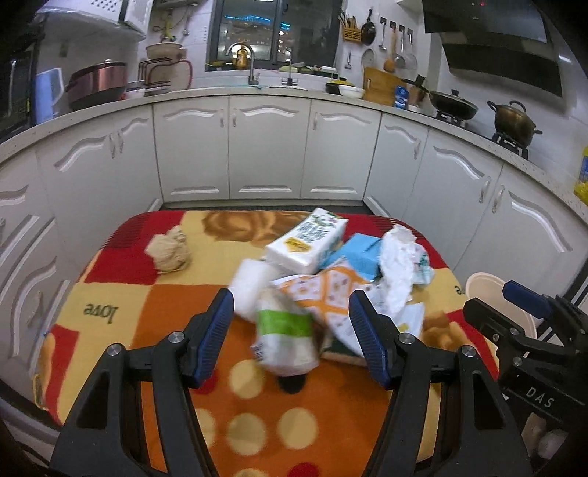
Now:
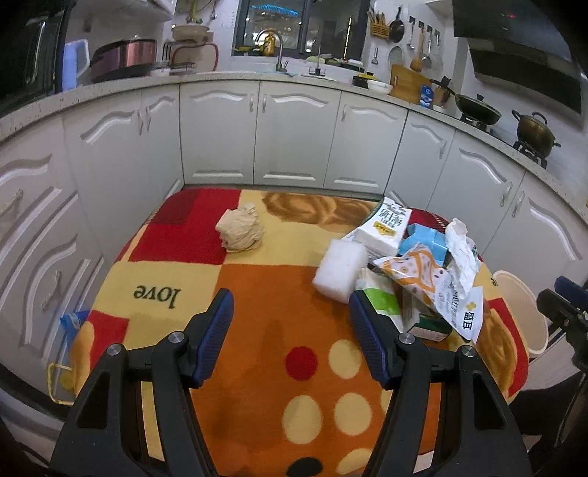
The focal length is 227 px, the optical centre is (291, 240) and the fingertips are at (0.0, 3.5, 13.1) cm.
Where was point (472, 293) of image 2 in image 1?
[405, 312]
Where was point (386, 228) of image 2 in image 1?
[300, 243]
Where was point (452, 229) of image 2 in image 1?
[391, 237]
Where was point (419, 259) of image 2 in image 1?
[328, 278]
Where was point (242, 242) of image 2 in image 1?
[168, 263]
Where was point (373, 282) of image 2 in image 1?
[274, 303]
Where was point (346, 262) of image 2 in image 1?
[246, 283]
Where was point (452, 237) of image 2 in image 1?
[388, 247]
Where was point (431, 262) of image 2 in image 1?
[353, 279]
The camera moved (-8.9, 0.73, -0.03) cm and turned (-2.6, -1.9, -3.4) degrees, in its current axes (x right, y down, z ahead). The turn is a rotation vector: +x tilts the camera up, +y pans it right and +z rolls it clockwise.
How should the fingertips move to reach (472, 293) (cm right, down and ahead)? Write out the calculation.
In image 1: (405, 312)
Lens distortion: too large to triangulate
Depth by eye ≈ 18.6 cm
Right of the camera ≈ 20.1 cm
Down from the camera ≈ 5.9 cm
From the fingertips = (right, down, depth) − fingertips = (20.1, 5.9, 18.6) − (0.0, 3.5, 13.1) = (20.1, 2.4, 5.5) cm
Between the fingers? no
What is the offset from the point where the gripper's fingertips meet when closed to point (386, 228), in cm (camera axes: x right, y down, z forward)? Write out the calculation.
In image 1: (300, 243)
Lens distortion: too large to triangulate
Depth by eye ≈ 23.8 cm
Right of the camera ≈ 10.6 cm
Down from the camera ≈ -1.4 cm
From the fingertips = (right, down, depth) − fingertips = (10.6, -1.4, 23.8) − (0.0, 3.5, 13.1) = (10.6, -4.9, 10.7) cm
Between the fingers? no
